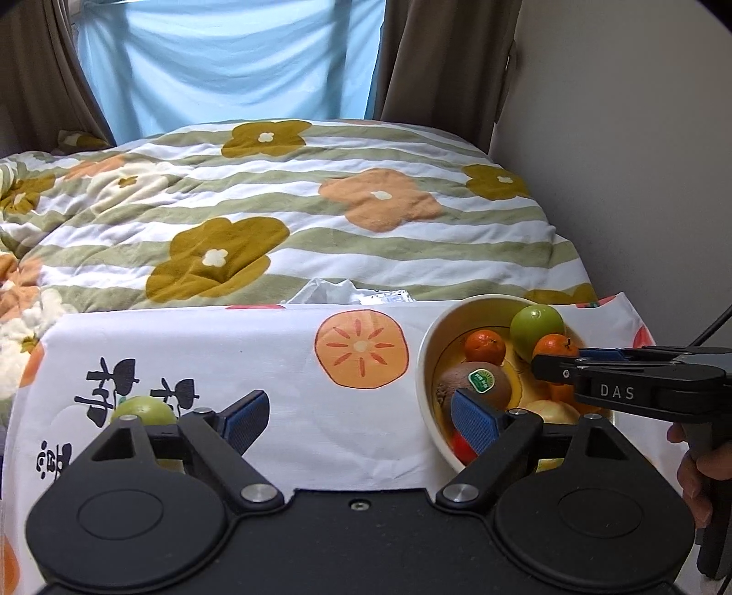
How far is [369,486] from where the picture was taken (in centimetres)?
21.9

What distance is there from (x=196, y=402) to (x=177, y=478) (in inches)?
7.96

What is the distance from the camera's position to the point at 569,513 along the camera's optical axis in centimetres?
4.9

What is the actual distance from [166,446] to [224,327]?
223 millimetres

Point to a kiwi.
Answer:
(476, 389)

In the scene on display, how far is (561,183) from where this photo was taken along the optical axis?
0.898 metres

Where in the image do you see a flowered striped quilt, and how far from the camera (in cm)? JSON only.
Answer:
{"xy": [298, 220], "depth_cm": 67.5}

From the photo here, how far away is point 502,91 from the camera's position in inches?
40.76

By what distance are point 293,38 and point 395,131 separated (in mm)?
611

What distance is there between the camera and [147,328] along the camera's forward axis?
278 millimetres

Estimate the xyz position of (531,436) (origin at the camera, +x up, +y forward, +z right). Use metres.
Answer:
(-0.032, 0.080, 0.047)

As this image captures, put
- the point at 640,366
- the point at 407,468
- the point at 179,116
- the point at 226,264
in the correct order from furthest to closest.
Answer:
the point at 179,116, the point at 226,264, the point at 407,468, the point at 640,366

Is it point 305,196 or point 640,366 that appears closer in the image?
point 640,366

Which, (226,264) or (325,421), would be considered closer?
(325,421)

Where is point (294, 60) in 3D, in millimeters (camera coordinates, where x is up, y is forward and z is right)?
(1022, 1058, -260)

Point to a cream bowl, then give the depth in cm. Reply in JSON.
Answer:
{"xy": [428, 339], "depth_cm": 26.1}

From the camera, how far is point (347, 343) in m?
0.294

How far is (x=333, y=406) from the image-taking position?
25.6 cm

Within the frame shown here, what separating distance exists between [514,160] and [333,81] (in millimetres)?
798

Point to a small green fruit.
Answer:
[142,412]

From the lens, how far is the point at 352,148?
0.906 m
